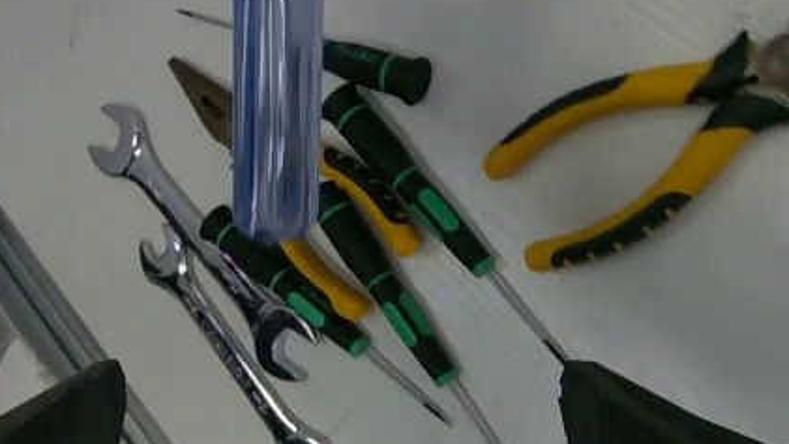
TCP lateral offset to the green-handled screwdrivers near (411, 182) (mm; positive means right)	+28
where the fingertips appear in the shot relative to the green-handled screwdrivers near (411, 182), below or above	below
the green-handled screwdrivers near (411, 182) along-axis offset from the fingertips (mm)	136
